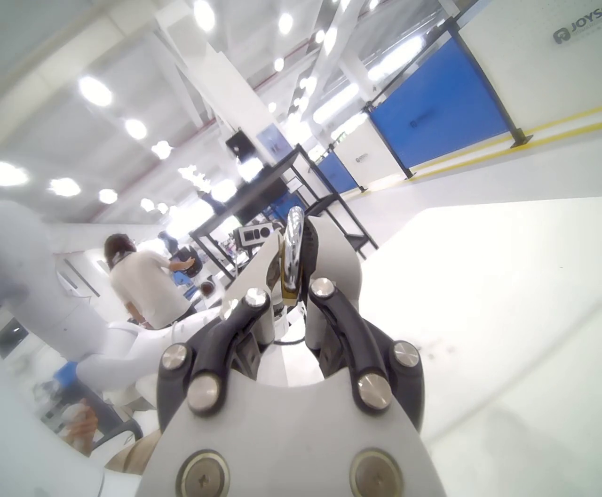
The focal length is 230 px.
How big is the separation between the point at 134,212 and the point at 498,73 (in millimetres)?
6300

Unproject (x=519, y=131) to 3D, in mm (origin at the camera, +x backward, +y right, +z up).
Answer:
(-1765, 1843, 895)

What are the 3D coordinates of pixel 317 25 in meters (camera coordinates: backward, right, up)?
(-3.623, 0.304, 3.567)

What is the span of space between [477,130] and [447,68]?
2.110 feet

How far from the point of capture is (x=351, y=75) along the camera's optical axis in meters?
4.527

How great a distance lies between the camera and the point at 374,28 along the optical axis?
13.637 ft

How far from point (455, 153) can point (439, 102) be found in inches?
23.45

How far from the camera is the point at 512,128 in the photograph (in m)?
1.792

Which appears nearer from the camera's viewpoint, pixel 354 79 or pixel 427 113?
pixel 427 113

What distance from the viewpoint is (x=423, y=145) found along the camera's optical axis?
2.678 metres

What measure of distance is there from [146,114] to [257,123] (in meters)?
1.862

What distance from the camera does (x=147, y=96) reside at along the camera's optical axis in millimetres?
2912

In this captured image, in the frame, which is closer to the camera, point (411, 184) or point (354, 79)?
point (411, 184)

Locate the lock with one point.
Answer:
(292,250)

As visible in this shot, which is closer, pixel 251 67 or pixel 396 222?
pixel 396 222

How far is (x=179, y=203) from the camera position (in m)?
5.627

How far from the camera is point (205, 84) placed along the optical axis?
7.889 ft

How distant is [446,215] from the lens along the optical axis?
0.592 meters
